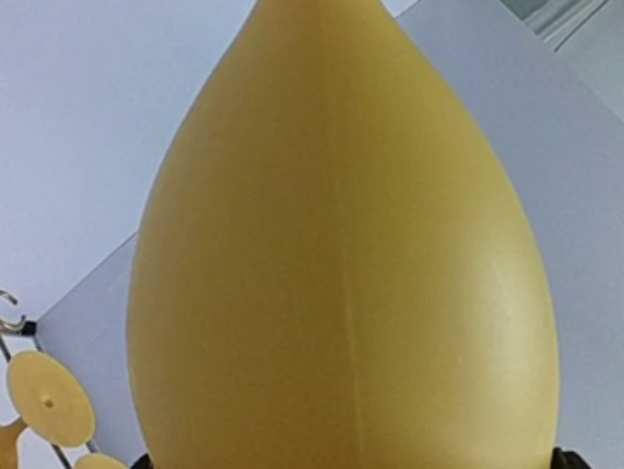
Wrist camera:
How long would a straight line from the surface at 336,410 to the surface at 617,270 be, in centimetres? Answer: 81.2 cm.
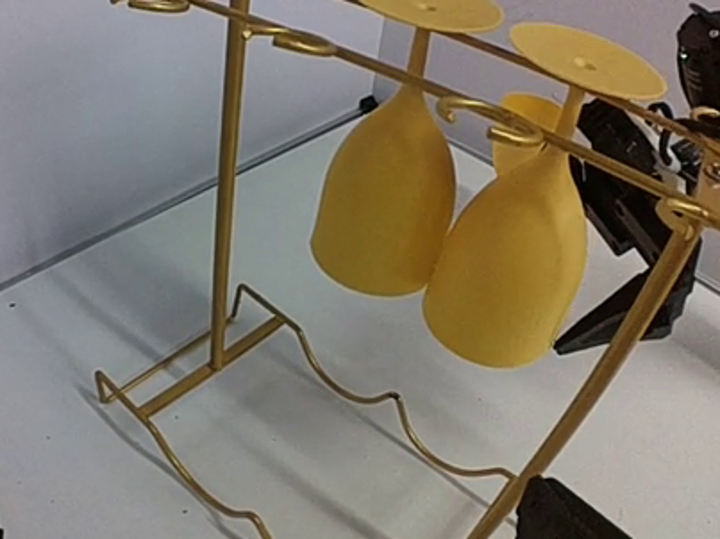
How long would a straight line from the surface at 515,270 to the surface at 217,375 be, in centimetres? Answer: 29.6 cm.
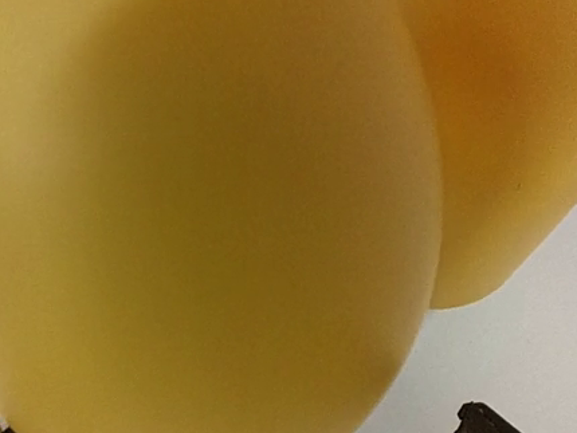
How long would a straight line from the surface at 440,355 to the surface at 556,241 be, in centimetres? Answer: 16.9 cm.
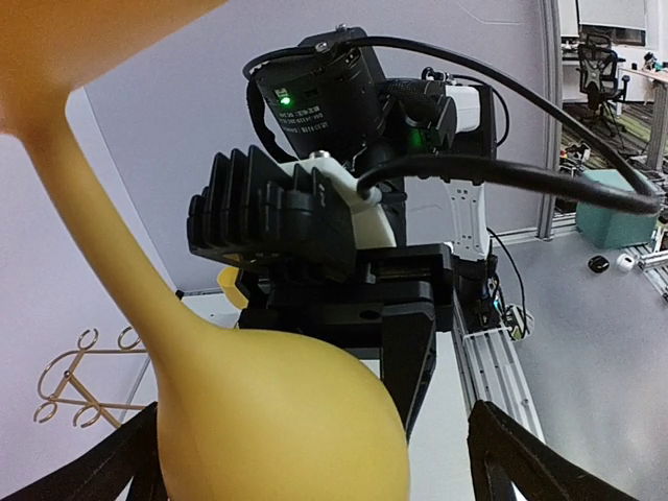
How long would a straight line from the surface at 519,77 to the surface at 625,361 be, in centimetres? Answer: 61.5 cm.
